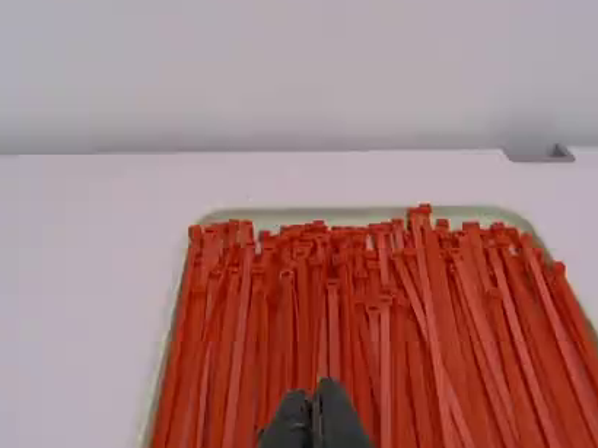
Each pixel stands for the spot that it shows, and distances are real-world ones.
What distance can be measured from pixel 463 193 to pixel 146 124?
0.31 meters

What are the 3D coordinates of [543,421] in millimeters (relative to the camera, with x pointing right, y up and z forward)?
(128, -103, 297)

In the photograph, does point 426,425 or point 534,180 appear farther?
point 534,180

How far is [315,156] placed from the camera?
1.812ft

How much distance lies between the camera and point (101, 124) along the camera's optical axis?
569 mm

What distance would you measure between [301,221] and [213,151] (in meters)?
0.18

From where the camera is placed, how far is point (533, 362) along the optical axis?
333mm

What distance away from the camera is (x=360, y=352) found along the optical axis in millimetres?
333

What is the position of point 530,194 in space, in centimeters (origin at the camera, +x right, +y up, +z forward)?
(20.4, 2.6, 49.7)

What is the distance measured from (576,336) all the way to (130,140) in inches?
17.38

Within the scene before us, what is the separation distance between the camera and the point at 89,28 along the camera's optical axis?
1.700ft

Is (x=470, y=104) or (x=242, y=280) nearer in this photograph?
(x=242, y=280)

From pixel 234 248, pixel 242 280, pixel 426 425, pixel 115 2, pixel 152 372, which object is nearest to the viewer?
pixel 426 425

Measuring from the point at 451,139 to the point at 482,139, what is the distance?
3.3 centimetres

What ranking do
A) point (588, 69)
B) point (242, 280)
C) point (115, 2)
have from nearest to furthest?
point (242, 280)
point (115, 2)
point (588, 69)

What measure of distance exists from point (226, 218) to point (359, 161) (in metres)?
0.16

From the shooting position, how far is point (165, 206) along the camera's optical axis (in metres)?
0.48

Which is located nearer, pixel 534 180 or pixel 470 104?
pixel 534 180

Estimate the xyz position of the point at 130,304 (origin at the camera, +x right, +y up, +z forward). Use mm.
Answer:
(-111, -53, 379)

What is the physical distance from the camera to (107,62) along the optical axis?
0.54 metres

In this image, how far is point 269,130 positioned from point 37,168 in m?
0.22

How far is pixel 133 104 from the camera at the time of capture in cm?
55.9

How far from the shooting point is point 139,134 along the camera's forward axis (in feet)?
1.89
